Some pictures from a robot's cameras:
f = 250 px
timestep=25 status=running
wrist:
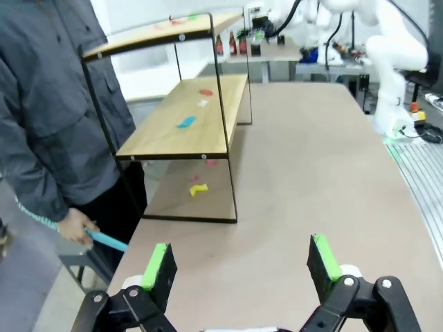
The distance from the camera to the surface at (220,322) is 32 centimeters.
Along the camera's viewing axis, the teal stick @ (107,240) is 65 centimeters out.
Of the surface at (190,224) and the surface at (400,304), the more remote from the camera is the surface at (190,224).
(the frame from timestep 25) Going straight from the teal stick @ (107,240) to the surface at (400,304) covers 73 centimeters.
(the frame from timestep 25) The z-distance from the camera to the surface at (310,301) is 33 centimeters.
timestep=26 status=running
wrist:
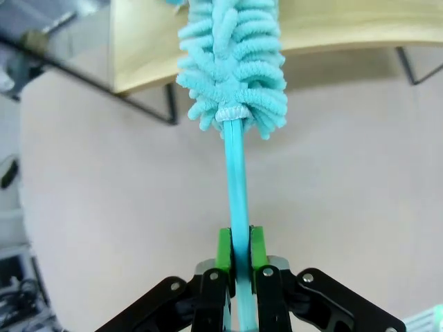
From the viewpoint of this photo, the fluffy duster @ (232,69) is 13 centimeters away.
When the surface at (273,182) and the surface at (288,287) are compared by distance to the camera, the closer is the surface at (288,287).
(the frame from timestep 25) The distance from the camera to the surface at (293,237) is 43 centimeters.
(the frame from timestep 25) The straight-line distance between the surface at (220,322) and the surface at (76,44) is 67 centimeters.
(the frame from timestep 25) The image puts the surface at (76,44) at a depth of 49 centimeters.
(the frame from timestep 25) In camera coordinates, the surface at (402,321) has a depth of 6 centimeters.
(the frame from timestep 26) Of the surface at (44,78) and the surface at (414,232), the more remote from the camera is the surface at (44,78).
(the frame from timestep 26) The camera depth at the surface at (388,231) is 32 centimeters.
